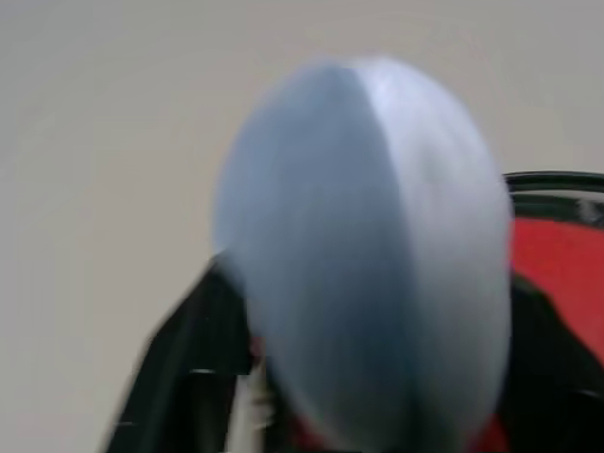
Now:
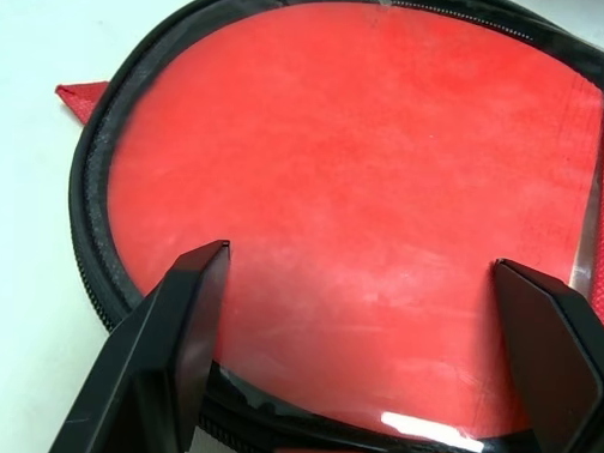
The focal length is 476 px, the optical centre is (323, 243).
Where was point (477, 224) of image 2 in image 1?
out of view
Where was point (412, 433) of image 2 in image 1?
out of view
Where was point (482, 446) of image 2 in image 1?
out of view
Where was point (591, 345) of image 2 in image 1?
on the gripper
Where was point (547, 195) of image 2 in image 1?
out of view
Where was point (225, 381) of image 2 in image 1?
moved
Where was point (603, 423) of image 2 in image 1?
on the gripper
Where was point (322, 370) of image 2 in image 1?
out of view
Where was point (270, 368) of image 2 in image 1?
out of view
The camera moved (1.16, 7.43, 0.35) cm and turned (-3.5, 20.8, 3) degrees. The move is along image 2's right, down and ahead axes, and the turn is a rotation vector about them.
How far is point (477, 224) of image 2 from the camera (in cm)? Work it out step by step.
In image 1: out of view, so can't triangulate
Depth ≈ 13.5 cm
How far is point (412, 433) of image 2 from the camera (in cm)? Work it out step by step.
In image 1: out of view, so can't triangulate
Depth ≈ 10.8 cm
